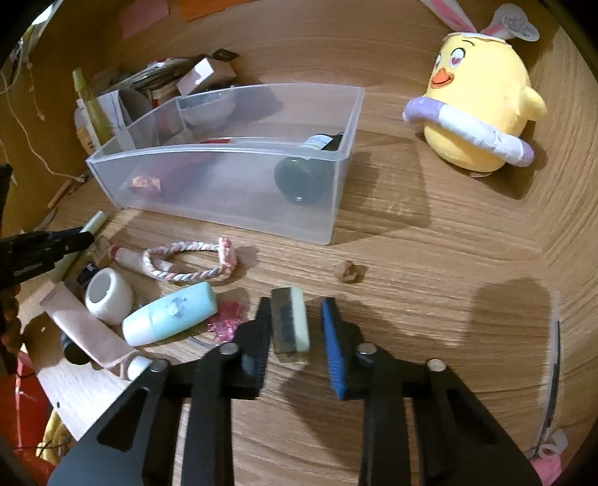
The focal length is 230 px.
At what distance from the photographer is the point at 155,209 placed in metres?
0.20

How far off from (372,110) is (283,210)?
285 millimetres

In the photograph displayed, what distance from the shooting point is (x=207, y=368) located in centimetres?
6.4

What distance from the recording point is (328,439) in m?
0.09

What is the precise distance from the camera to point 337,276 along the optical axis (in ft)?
0.47

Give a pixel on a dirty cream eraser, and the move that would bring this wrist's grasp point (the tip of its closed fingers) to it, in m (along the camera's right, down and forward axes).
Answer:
(290,325), offset (-0.003, -0.001, -0.028)

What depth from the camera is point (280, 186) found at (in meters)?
0.13

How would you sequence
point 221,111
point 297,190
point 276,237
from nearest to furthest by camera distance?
1. point 297,190
2. point 276,237
3. point 221,111

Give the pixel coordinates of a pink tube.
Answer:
[90,329]

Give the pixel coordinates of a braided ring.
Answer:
[187, 262]

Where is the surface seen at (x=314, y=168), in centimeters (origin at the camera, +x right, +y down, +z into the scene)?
(1.0, -4.0, 10.9)

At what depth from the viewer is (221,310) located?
0.13 meters

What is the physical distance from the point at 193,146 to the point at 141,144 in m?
0.18

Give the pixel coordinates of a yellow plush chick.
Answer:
(482,101)

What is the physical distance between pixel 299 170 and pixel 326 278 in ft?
0.23

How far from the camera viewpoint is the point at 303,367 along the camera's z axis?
0.11m

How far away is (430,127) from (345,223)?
5.89 inches

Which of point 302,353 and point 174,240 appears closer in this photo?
point 302,353

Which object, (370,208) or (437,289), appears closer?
(437,289)

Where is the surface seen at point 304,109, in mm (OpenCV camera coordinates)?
(11, -156, 226)

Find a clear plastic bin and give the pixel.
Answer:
[224,180]

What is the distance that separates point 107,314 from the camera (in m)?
0.12

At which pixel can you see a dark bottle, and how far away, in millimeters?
[299,180], 119 millimeters
